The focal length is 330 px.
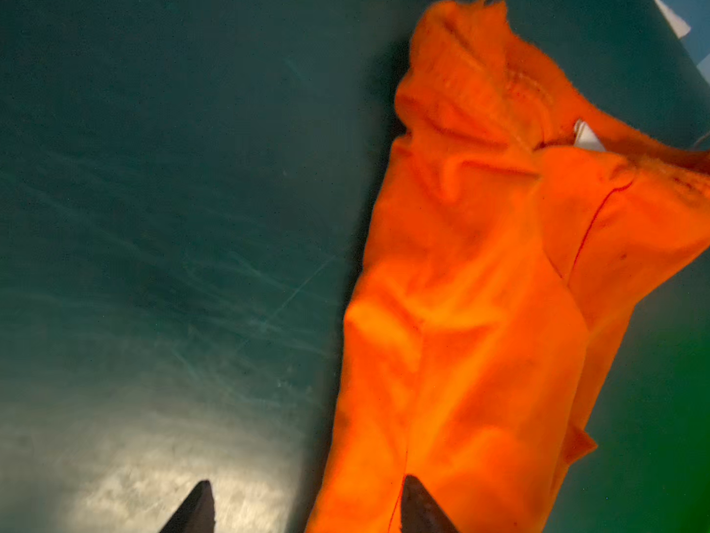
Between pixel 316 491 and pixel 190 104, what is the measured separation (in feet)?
0.57

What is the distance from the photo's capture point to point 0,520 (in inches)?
4.04

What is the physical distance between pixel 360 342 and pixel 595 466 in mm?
248

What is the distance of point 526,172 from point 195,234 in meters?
0.14

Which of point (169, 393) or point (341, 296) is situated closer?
point (169, 393)

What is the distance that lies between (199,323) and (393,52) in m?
0.13

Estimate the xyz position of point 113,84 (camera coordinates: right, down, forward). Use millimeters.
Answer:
(-81, -57, 102)

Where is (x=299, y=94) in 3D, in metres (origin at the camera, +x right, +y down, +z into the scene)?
(-0.023, -0.063, 0.131)

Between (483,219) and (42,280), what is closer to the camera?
(42,280)

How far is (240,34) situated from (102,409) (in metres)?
0.14

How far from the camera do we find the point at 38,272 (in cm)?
9.9

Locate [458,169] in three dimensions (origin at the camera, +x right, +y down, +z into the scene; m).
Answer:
(0.040, -0.036, 0.142)

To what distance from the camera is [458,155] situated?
13.8cm

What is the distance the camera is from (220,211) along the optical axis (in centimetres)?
12.3

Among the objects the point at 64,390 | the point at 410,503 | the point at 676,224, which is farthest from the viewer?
the point at 676,224

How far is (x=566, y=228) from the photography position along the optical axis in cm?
20.4

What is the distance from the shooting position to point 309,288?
5.72 inches

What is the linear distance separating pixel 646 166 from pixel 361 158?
160 millimetres

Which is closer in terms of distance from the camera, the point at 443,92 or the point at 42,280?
the point at 42,280

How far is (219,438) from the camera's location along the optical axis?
137 mm

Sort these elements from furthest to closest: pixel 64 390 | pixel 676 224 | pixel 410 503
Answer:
pixel 676 224, pixel 64 390, pixel 410 503

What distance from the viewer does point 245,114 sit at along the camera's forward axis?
0.12 meters

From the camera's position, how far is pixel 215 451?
0.448 ft
